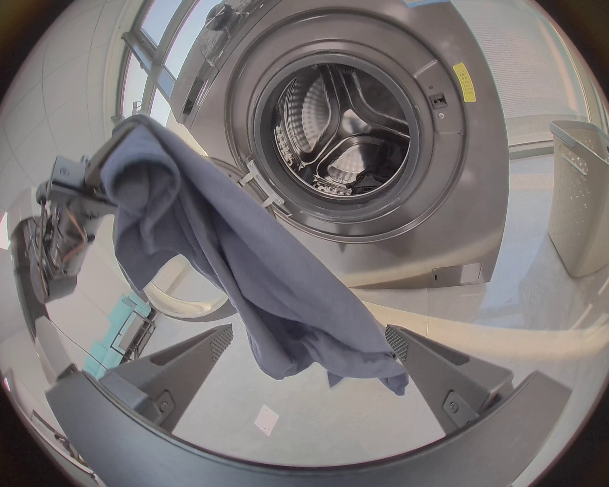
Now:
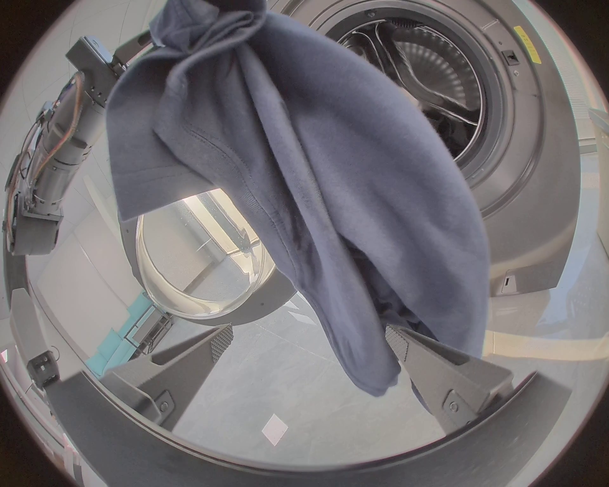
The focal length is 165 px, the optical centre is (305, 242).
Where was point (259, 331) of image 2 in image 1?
[240, 324]
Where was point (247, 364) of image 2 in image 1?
[232, 354]
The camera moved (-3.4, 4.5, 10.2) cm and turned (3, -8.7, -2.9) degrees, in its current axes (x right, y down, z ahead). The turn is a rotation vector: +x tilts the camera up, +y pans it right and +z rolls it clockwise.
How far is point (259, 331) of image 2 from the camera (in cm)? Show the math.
In image 1: (240, 324)
Lens distortion: too large to triangulate
Depth ≈ 70.7 cm
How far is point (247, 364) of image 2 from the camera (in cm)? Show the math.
In image 1: (232, 354)
Lens distortion: too large to triangulate
Depth ≈ 56.9 cm
